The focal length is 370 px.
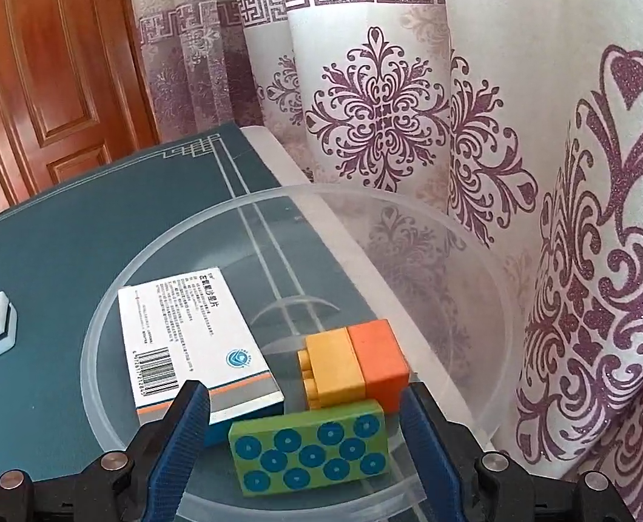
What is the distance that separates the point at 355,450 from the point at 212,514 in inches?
2.37

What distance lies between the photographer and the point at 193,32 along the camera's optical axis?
453 mm

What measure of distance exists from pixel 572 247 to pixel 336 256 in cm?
17.7

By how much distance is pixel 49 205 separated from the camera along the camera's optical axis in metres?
0.411

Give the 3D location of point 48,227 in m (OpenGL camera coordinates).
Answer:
(-0.325, 0.047, -0.360)

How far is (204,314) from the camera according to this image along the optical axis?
185mm

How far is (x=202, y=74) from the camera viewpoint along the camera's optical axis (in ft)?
1.624

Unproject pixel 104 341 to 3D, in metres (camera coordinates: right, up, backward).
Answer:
(-0.115, -0.041, -0.171)

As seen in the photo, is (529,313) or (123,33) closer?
(529,313)

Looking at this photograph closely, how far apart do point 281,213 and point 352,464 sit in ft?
0.606

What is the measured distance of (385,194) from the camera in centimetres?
25.1

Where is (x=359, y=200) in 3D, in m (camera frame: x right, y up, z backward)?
(0.027, 0.043, -0.260)

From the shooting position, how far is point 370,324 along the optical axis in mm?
163

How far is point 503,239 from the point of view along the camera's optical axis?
0.608 feet

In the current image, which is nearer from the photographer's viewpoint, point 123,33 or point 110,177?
point 110,177

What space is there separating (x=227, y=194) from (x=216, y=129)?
0.770ft

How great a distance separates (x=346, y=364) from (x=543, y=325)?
0.261 feet

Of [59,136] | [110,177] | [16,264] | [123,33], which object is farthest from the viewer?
[59,136]

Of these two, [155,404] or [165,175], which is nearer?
[155,404]

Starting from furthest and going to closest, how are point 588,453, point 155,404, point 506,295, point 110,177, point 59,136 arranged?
point 59,136 → point 110,177 → point 506,295 → point 155,404 → point 588,453

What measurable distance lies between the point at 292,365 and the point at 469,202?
0.135m

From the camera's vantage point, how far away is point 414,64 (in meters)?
0.267

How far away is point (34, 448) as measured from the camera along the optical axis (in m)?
0.147
